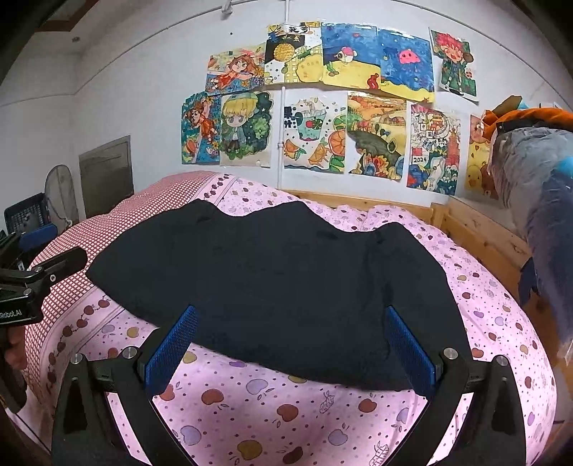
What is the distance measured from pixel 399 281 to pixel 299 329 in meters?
0.150

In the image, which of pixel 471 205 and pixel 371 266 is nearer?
pixel 371 266

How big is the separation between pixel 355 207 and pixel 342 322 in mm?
719

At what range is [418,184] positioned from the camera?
0.806m

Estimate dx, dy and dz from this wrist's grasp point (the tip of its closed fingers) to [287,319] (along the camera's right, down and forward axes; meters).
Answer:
(-0.002, 0.035, 0.068)

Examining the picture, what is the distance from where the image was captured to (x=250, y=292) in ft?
0.701

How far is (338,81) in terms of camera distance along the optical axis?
2.336 ft

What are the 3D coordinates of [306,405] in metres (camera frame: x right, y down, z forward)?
(0.017, 0.151, 0.163)

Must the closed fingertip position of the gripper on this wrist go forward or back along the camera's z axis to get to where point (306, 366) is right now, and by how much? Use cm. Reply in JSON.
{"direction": "forward", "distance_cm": 4.9}

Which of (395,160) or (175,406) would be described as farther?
(395,160)

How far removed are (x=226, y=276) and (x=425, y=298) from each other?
23.2 cm

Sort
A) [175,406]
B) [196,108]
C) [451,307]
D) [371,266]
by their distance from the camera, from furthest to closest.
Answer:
[196,108], [371,266], [451,307], [175,406]

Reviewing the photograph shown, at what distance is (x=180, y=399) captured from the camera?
14.6cm

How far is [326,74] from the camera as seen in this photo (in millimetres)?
707

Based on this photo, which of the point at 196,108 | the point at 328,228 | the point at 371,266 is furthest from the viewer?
the point at 196,108

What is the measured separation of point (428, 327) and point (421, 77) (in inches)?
38.71

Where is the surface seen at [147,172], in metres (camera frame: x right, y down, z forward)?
(-0.852, -0.418, 1.093)

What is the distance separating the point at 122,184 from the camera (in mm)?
1172

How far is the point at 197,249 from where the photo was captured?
27.2cm

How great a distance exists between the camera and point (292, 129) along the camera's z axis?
0.845 meters

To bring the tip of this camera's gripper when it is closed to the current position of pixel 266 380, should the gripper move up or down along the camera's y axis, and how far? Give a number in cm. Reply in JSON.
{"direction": "down", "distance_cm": 9.6}

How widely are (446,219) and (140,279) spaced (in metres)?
0.968

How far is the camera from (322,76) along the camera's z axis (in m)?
0.713

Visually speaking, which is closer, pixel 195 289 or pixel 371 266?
pixel 195 289

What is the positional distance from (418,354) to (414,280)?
0.214 metres

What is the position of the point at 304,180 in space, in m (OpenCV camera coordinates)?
(0.069, -0.265, 0.920)

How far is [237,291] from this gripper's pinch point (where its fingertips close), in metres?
0.100
